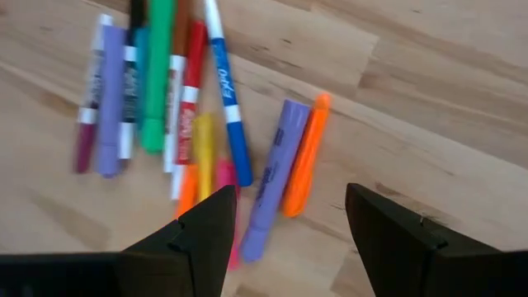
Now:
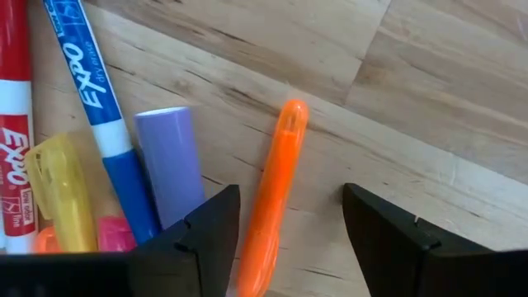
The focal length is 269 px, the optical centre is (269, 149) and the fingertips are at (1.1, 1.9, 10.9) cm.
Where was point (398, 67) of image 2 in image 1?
[383, 77]
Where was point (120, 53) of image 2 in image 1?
[240, 74]
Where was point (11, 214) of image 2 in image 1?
[180, 152]
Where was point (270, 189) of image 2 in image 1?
[306, 142]
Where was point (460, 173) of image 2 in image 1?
[434, 142]
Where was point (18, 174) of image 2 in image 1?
[187, 132]
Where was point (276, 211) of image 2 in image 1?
[310, 156]
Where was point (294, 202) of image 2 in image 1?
[325, 156]
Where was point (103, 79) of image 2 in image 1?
[233, 85]
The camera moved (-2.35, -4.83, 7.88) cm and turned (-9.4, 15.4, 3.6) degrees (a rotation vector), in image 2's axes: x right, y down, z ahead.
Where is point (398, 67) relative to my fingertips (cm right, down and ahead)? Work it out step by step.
In image 1: (383, 77)
Lens distortion: small
Corrected for the turn = (383, 77) rotated by (9.4, -15.4, -3.6) degrees = (303, 29)
Shift in x = 303 - 398 = -95 px
Pixels from centre = 303 - 269 = 34 px
Depth = (focal length * move right - pixels from centre * move ahead) / shift = (269 * (-2.35) - 34 * 7.88) / (-95) = (-632.15 - 267.92) / (-95) = -900.07 / (-95) = 9.5 cm
Right of the camera = (x - centre x) * depth / focal length = (398 - 269) * 9.5 / 269 = 4.6 cm
Down from the camera = (y - centre y) * depth / focal length = (67 - 149) * 9.5 / 269 = -2.9 cm
Offset = (right, down, depth) - fingertips = (4.6, -2.9, 9.5) - (1.1, 1.9, 10.9) = (3.5, -4.8, -1.4) cm
Would the fingertips close on that exact spot? no
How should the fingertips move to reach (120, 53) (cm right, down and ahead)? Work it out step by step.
In image 1: (240, 74)
Lens distortion: small, but the point shifts too little to triangulate reliably
Depth by eye ≈ 9.4 cm
Right of the camera = (x - centre x) * depth / focal length = (120 - 269) * 9.4 / 269 = -5.2 cm
Down from the camera = (y - centre y) * depth / focal length = (53 - 149) * 9.4 / 269 = -3.4 cm
Offset = (right, down, depth) - fingertips = (-5.2, -3.4, 9.4) - (1.1, 1.9, 10.9) = (-6.3, -5.3, -1.5) cm
Would the fingertips close on that exact spot? no
